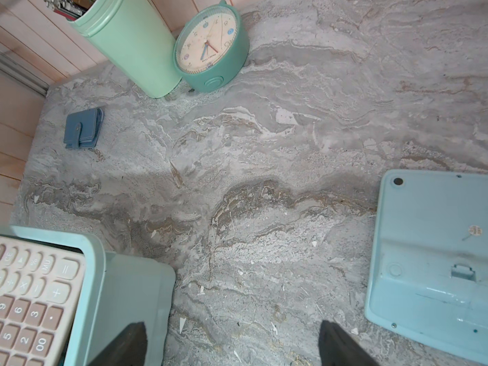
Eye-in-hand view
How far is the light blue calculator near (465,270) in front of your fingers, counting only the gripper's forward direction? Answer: 82 mm ahead.
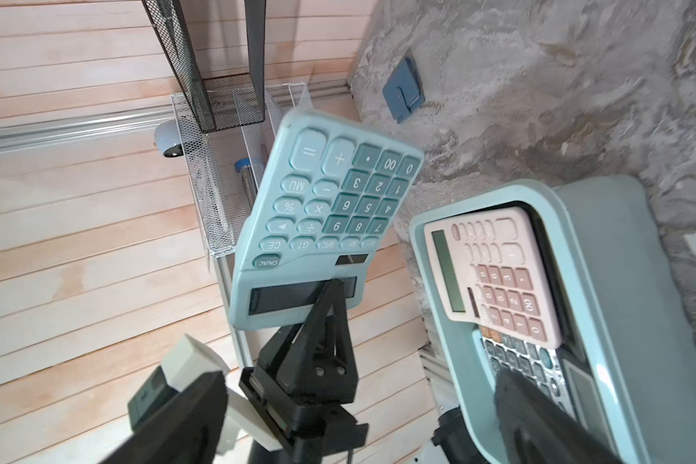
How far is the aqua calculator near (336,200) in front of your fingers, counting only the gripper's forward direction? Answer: 114 mm ahead.
